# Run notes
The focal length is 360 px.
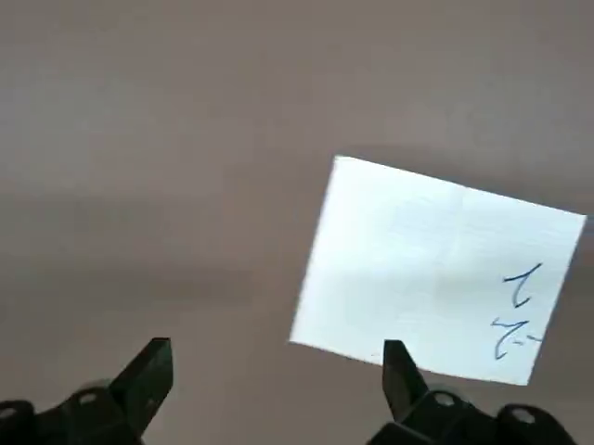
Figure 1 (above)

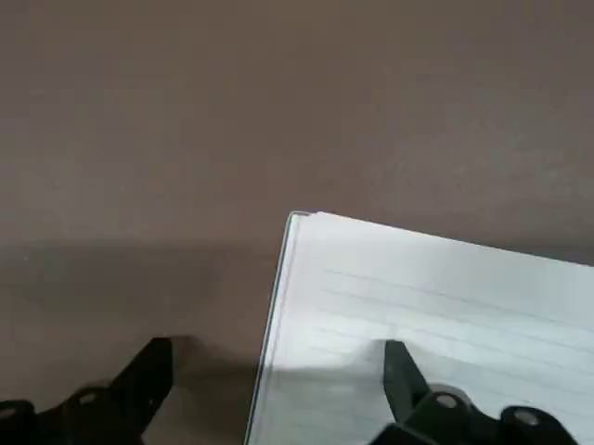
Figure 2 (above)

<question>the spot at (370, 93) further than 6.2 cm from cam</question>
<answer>Yep</answer>
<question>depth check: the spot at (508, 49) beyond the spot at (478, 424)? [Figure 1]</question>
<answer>Yep</answer>
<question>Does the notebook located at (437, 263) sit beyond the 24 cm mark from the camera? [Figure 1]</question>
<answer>Yep</answer>
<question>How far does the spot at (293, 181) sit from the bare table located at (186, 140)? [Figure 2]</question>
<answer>4.9 cm</answer>
